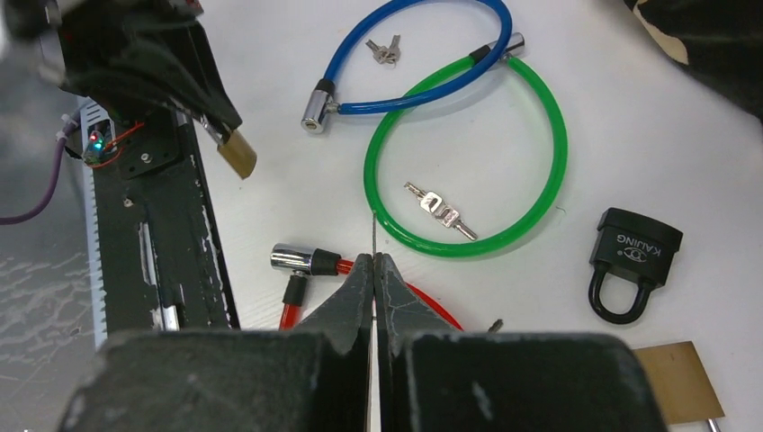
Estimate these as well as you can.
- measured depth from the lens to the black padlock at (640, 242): 30.2 cm
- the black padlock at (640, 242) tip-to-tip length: 8.7 cm
